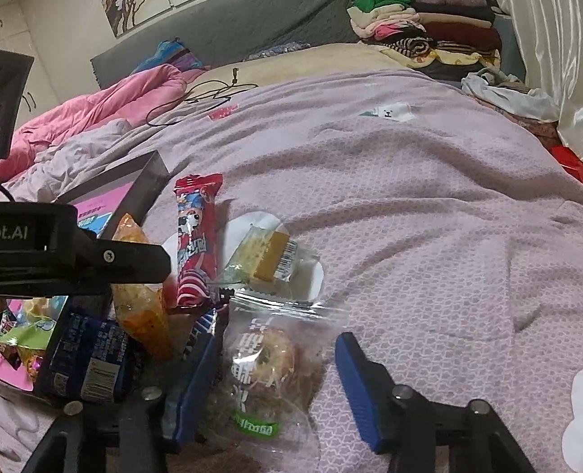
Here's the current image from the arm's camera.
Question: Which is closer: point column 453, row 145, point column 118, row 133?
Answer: Point column 453, row 145

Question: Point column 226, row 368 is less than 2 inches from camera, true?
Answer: No

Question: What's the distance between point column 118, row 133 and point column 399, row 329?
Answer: ~29.4 inches

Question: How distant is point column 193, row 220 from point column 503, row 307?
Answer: ~7.4 inches

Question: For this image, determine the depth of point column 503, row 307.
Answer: ~4.2 inches

